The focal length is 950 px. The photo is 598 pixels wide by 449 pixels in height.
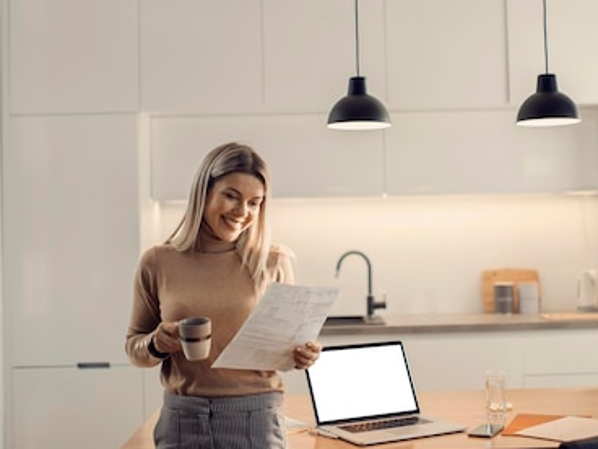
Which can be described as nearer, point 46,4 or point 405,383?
point 405,383

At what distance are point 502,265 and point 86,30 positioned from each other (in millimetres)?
2515

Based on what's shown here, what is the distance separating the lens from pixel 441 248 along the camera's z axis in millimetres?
5185

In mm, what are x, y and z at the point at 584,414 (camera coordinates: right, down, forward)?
(847, 563, 2794)

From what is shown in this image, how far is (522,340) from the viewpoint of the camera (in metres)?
4.54

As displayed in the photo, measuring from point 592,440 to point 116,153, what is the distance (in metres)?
3.19

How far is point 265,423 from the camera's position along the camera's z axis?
2.29 m

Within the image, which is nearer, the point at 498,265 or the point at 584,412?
the point at 584,412

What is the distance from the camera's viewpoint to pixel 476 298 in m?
5.18

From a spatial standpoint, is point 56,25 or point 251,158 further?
point 56,25

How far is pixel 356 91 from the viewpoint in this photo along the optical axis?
3.26m

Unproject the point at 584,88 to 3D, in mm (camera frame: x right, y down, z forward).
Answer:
(1415, -673, 4623)

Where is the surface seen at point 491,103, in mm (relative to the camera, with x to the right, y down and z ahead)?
(958, -602, 4659)

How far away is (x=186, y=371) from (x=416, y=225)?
3020 mm

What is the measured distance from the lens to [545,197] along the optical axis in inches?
202

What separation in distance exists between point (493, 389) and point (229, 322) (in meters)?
0.79

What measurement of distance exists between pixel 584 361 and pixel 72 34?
9.68 feet

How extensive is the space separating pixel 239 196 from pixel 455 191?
8.32 feet

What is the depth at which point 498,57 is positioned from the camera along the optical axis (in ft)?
15.3

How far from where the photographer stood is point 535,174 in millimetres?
4778

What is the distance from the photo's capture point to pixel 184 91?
15.3ft
